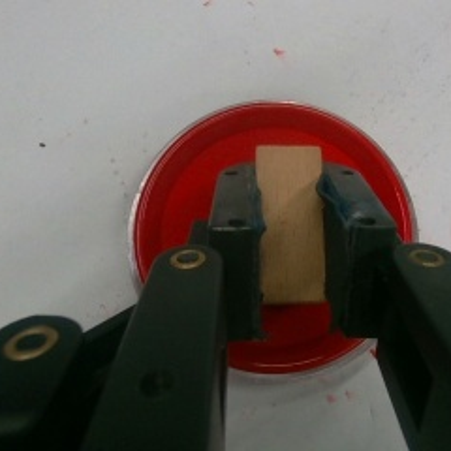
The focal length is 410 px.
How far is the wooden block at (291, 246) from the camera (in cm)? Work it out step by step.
True size ≈ 3.9 cm
Endpoints: (288, 148), (293, 304)
Size in pixels = √((293 − 288)² + (304 − 148)²) = 156 px
Depth = focal length × true size / size in pixels = 410 × 3.9 / 156 = 10.2 cm
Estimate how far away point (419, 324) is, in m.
0.07
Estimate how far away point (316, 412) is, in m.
0.11
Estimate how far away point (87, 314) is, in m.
0.12
